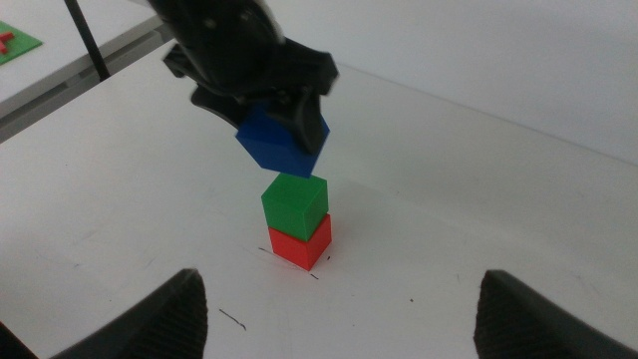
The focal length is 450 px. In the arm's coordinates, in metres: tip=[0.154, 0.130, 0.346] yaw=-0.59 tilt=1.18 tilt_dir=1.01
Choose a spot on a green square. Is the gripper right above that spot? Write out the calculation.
Green square: pixel (295, 195)
Where the gripper would land: below the picture
Error right in the picture ≈ -0.044 m
Error up in the picture ≈ 0.257 m
Picture right, in the arm's axes = (cos(yaw), sin(yaw)) = (cos(-0.59), sin(-0.59)) = (0.831, -0.556)
Picture up, in the arm's axes = (-sin(yaw), cos(yaw)) = (0.556, 0.831)
Move = error right × picture right + error up × picture up = -0.044 × (0.831, -0.556) + 0.257 × (0.556, 0.831) = (0.106, 0.238) m
Target = tip + move = (0.154, 0.130) + (0.106, 0.238) = (0.260, 0.368) m
Length of the move = √(0.106² + 0.238²) = 0.261 m
Lined up (within 0.02 m)? 0.261 ≥ 0.02, so no
